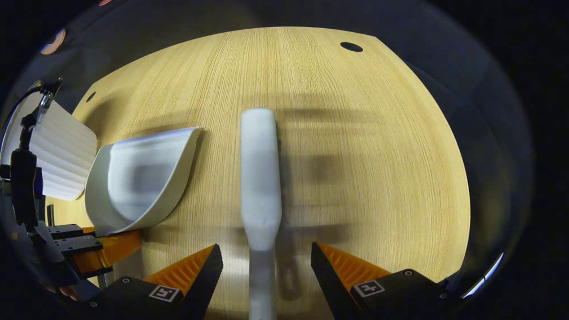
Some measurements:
(1) Let me know whether pixel (x=138, y=149) is farther from the camera than 50 cm. True or false?
Solution: False
(2) Is pixel (x=140, y=241) in front of pixel (x=252, y=75), as seen from the camera? True or false?
Solution: True
(3) Has pixel (x=164, y=150) got more than 40 cm of space between it and the camera? True or false?
Solution: False
(4) Estimate, in the real 3D scene, the distance from pixel (x=388, y=277) to pixel (x=252, y=75). Roughly is fine.
Solution: ~33 cm
